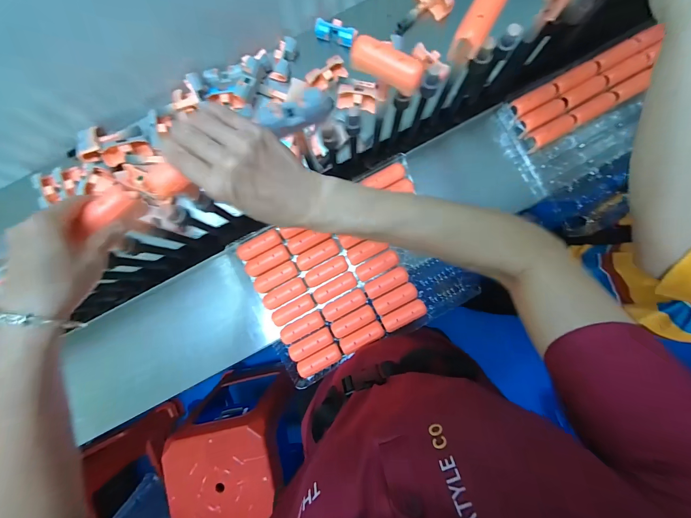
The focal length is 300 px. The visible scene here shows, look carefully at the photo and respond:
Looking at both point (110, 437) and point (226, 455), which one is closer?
point (226, 455)

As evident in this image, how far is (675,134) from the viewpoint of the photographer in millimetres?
265

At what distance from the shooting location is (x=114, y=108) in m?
0.53

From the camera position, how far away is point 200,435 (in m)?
0.76

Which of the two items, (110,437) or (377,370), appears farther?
(110,437)

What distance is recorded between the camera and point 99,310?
0.55m

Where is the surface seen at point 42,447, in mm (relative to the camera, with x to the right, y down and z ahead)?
(-245, 152, 245)

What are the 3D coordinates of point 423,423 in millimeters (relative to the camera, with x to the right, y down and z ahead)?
(61, 128, 236)

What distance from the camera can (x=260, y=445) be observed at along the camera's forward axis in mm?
769

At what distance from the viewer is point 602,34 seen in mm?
500

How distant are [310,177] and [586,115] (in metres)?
0.56

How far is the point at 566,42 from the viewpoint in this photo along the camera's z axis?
19.37 inches

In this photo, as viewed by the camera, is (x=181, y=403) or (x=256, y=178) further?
(x=181, y=403)

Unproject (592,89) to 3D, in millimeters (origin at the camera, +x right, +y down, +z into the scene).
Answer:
(433, -298, 533)

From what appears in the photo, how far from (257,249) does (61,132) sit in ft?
1.27

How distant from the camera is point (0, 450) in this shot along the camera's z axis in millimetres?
222

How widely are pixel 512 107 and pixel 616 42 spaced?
0.19m

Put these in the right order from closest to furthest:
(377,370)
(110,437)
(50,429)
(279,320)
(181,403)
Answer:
(50,429), (377,370), (279,320), (110,437), (181,403)

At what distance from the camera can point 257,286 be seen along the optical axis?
516 millimetres

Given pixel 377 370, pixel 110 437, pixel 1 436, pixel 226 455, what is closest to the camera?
pixel 1 436

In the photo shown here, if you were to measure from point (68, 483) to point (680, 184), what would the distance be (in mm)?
583

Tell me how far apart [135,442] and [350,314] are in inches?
49.48

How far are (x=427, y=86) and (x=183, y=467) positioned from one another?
3.228 feet
